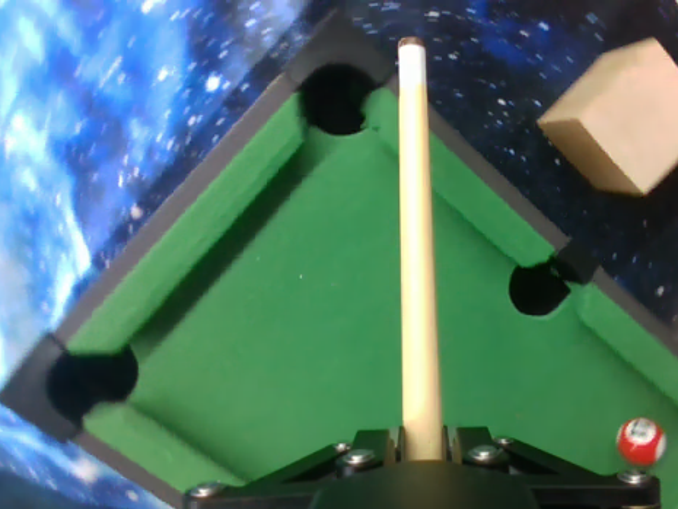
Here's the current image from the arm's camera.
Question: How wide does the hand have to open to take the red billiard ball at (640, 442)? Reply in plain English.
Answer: For the red billiard ball at (640, 442), the width is 2.5cm.

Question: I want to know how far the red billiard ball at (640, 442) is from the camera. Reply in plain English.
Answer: From where the picture was taken, the red billiard ball at (640, 442) is about 36.2cm away.

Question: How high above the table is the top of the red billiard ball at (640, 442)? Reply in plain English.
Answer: Measured up from the table, the highest point of the red billiard ball at (640, 442) is at 6.9cm.

